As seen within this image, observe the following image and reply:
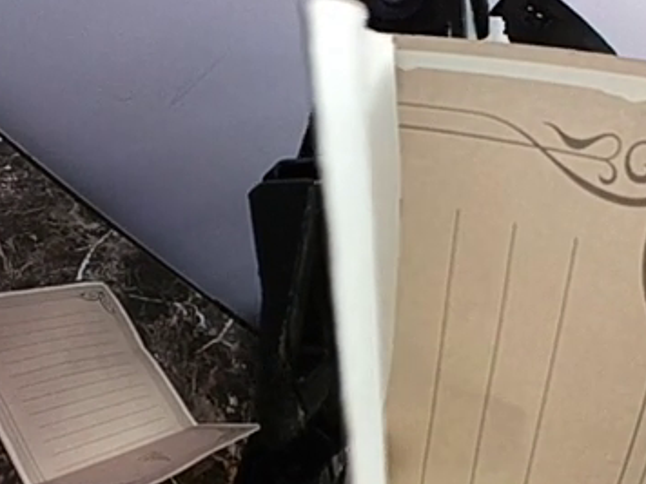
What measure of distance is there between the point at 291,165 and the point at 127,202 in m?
0.576

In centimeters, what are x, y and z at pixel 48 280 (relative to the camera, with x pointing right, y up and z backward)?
(-25.9, -3.4, -54.8)

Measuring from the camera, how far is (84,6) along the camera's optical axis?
65.3cm

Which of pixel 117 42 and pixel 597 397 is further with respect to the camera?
pixel 117 42

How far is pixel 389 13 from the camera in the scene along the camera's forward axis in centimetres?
16.1

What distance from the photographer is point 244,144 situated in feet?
2.267

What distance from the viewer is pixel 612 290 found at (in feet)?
0.321

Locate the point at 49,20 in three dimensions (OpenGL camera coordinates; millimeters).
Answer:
(-328, 263, -665)

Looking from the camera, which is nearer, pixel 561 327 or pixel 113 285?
pixel 561 327

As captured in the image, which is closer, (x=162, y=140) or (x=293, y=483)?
(x=293, y=483)

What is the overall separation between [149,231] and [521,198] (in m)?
0.692

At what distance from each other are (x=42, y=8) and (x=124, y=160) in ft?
0.702

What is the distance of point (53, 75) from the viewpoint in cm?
68.9

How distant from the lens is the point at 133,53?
66.7 centimetres

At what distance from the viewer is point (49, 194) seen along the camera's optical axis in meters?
0.637

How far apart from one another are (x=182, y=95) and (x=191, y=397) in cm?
33.3

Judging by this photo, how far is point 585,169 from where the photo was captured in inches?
3.75

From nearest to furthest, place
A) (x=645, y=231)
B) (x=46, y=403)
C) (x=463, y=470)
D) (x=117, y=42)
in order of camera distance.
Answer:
(x=645, y=231) < (x=463, y=470) < (x=46, y=403) < (x=117, y=42)

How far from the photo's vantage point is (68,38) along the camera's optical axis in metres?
0.670

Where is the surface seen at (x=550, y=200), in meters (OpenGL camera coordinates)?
(0.038, 0.007, -0.098)

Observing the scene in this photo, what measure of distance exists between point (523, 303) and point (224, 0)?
2.004 feet

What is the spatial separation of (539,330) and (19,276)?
1.724 feet

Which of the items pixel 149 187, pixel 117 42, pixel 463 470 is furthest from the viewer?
pixel 149 187
